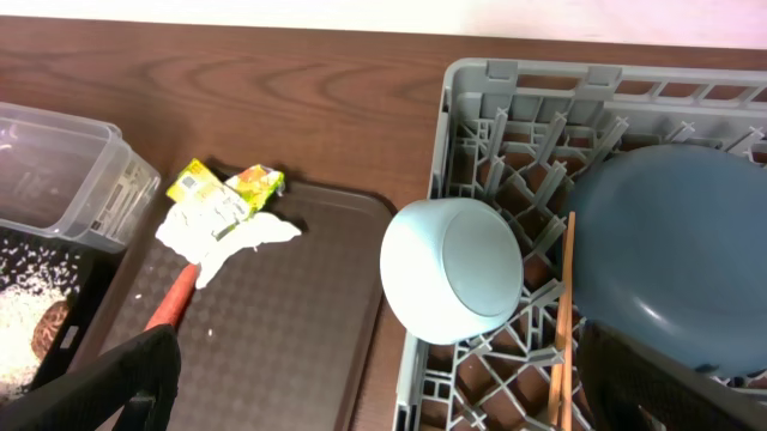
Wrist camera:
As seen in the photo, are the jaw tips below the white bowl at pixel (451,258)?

Yes.

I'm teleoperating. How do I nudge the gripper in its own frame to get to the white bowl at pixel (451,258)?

Right: 0.048 meters, down: 0.069 meters, forward: 0.160 meters.

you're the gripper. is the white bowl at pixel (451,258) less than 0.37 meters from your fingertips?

Yes.

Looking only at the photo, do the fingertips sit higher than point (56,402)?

Yes.

